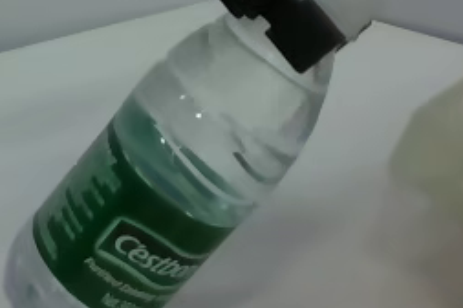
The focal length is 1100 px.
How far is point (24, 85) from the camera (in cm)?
79.4
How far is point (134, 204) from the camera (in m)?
0.378
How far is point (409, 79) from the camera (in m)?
0.685
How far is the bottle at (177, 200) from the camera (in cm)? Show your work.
Real size ≈ 5.6 cm
Endpoints: (101, 134), (223, 241)
Apparent size = sqrt((223 - 101)^2 + (241 - 134)^2) = 162 px
Distance from the camera = focal length * real size / apparent size = 1100 * 5.6 / 162 = 38.0 cm
